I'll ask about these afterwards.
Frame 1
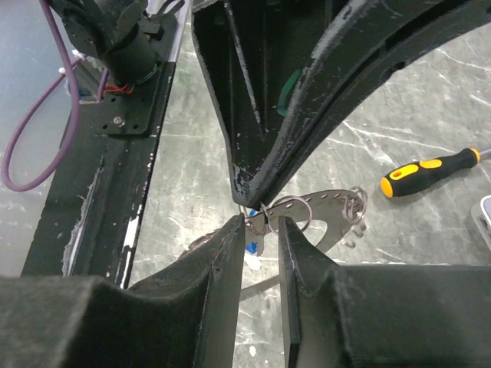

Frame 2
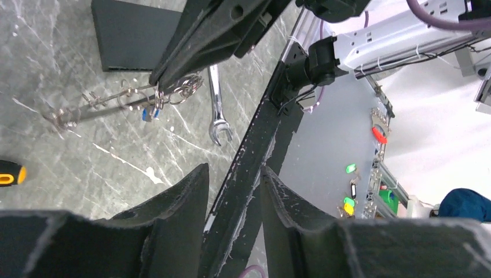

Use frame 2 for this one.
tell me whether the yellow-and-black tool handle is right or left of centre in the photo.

Left

